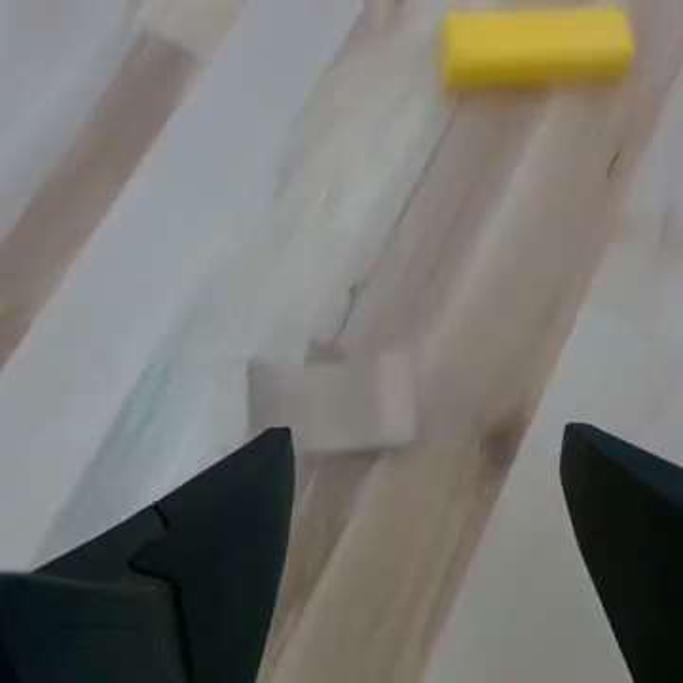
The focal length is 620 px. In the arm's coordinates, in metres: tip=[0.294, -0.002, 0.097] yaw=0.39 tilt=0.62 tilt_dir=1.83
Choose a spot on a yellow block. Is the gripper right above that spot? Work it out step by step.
Yellow block: pixel (535, 44)
Spot straight below the gripper: (374, 485)
Gap right in the image: about 0.064 m
Gap up in the image: about 0.168 m
Image right, in the arm's axes = (cos(yaw), sin(yaw)) = (cos(0.39), sin(0.39)) = (0.925, 0.380)
Image up, in the arm's axes = (-sin(yaw), cos(yaw)) = (-0.380, 0.925)
Move = gap right * image right + gap up * image up = 0.064 * (0.925, 0.380) + 0.168 * (-0.380, 0.925) = (-0.005, 0.180) m
Target = tip + move = (0.294, -0.002) + (-0.005, 0.180) = (0.289, 0.178) m
Length of the move = sqrt((-0.005)^2 + 0.180^2) = 0.180 m
Lined up (within 0.02 m)? 0.180 >= 0.02, so no
